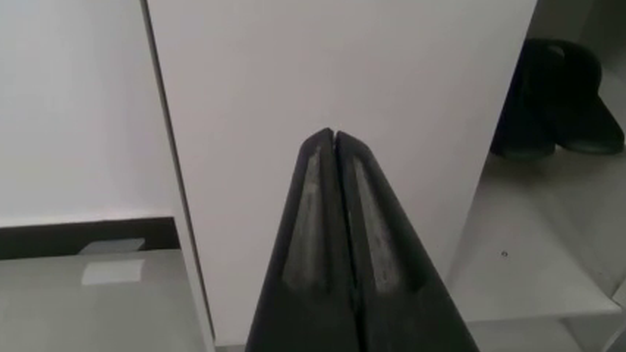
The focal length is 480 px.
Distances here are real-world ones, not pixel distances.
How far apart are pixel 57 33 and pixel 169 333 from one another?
39.3 cm

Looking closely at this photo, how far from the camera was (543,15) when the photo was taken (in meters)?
0.587

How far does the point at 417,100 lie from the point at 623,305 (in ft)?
1.236

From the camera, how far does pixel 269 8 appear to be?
279mm

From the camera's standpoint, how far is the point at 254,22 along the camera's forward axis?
28.5 cm

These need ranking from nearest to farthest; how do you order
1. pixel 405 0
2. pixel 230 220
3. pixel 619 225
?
pixel 405 0 → pixel 230 220 → pixel 619 225

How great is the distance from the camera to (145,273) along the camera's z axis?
69.3 cm

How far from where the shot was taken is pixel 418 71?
1.045ft

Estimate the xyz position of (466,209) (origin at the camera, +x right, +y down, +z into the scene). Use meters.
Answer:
(0.130, 0.028, 0.410)

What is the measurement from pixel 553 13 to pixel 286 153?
42.9 centimetres

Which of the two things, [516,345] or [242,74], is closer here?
[242,74]

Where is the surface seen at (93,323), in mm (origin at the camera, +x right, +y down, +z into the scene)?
(-295, 198, 631)

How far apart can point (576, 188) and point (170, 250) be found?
570mm

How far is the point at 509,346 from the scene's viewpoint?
608 millimetres

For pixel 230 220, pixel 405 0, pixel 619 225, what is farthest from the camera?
pixel 619 225

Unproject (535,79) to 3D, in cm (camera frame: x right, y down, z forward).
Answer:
(21.8, -9.4, 47.2)

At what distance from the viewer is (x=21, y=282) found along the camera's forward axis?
0.674m

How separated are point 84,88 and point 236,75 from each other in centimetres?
33.3

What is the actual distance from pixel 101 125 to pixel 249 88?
1.165ft

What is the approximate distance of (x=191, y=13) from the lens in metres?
0.277

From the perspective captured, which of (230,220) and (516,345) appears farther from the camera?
(516,345)

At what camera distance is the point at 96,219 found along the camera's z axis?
0.692 metres

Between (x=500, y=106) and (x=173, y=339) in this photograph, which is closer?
(x=500, y=106)
